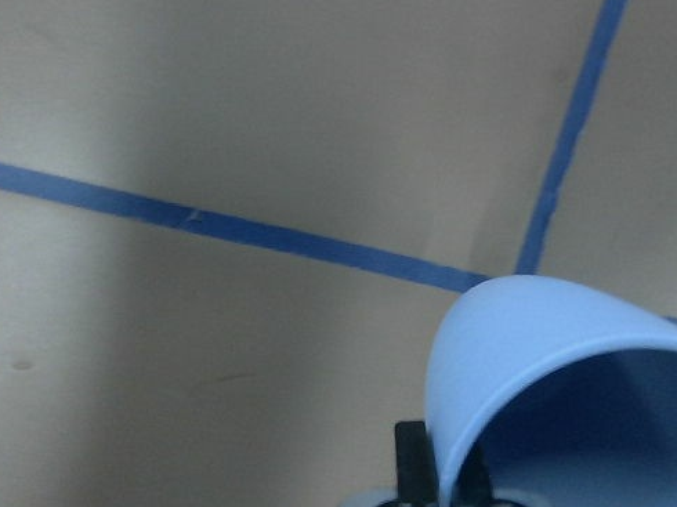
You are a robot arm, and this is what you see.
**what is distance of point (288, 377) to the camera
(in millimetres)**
275 mm.

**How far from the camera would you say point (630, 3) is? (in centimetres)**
25.7 cm.

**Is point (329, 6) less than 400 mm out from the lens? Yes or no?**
Yes.

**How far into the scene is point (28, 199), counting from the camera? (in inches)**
10.2 in.

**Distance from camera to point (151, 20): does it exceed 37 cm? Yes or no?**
No.

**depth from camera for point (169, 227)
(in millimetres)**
263 mm.

